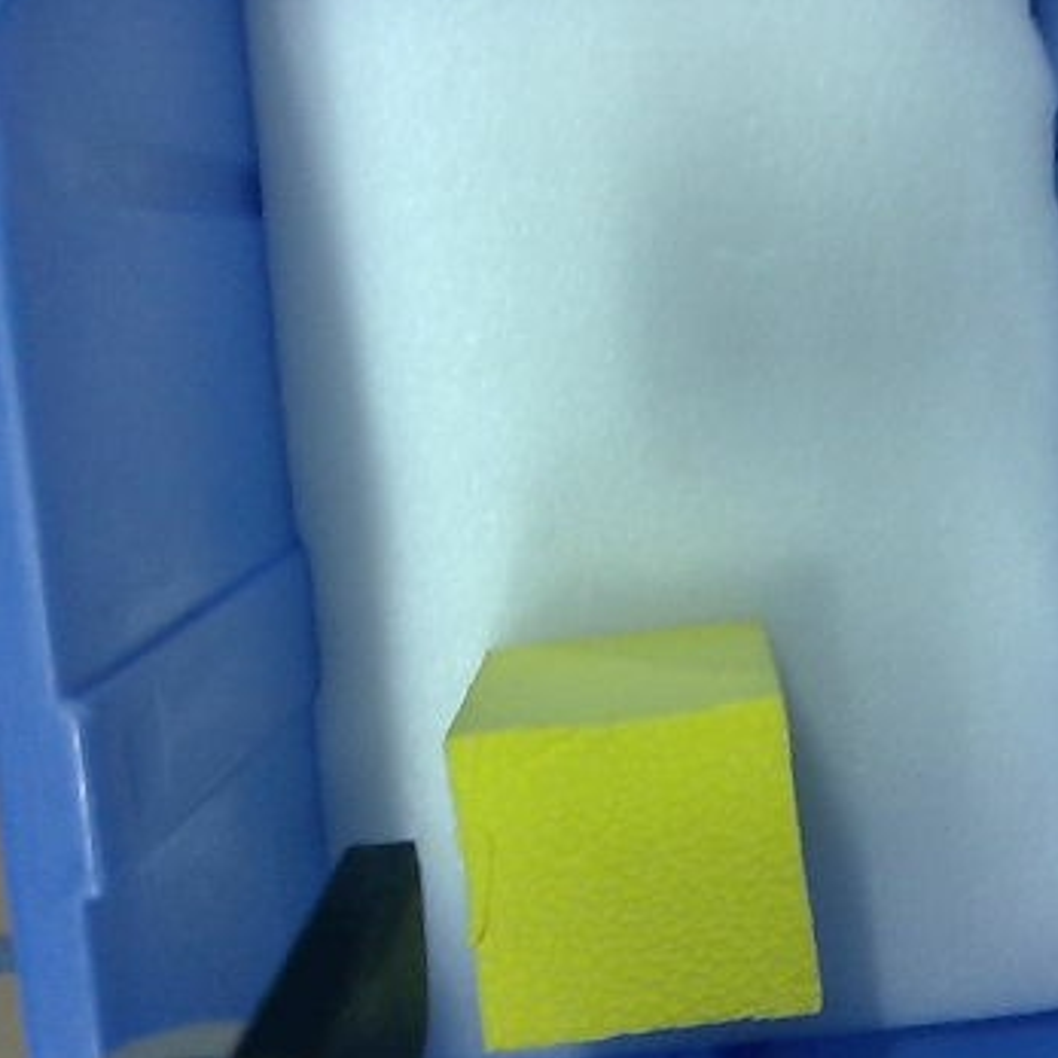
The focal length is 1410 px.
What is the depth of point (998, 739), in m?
0.312
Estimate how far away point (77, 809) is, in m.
0.209
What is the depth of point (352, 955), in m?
0.119
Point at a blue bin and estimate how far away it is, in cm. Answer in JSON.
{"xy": [102, 547], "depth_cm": 22.4}
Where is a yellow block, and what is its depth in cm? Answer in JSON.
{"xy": [635, 873], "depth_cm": 25.4}
